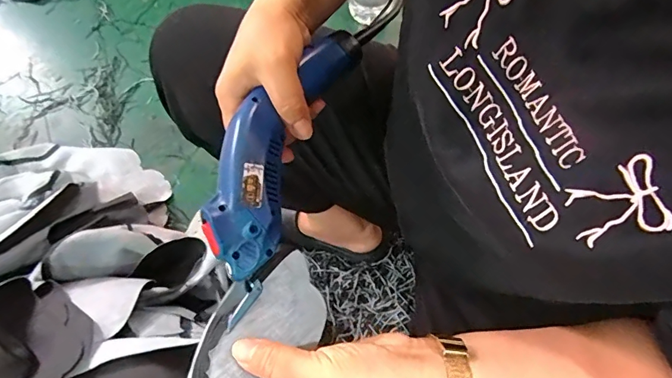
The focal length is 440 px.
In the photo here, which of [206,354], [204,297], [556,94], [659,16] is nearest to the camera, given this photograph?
[659,16]

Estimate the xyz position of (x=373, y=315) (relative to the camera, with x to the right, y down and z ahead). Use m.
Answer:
(0.062, 0.209, 0.714)

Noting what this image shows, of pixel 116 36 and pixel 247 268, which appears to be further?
pixel 116 36

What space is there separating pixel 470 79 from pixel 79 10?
3.607 ft

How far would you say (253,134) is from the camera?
30.7 cm

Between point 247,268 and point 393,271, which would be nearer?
point 247,268

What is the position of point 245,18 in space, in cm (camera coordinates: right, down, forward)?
(-6.9, -13.1, 33.9)

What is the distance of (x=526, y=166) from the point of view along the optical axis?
0.24 m

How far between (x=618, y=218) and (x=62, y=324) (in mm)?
652

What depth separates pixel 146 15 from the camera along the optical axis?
1044mm

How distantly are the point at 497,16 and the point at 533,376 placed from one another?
210 millimetres

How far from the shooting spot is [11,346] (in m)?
0.55

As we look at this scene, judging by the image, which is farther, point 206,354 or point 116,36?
point 116,36

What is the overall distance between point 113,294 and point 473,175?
54.5 centimetres

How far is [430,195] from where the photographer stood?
35.7cm

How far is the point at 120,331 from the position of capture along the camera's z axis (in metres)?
0.56

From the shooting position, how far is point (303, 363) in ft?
0.82

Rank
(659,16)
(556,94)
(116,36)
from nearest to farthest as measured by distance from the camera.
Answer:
(659,16)
(556,94)
(116,36)

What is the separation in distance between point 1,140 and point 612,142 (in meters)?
1.07

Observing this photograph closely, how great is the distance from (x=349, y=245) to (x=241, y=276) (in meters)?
0.43

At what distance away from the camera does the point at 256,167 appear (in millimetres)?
295

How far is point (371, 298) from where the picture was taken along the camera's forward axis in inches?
28.43

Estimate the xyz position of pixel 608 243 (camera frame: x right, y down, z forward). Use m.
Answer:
(0.129, 0.026, 0.203)
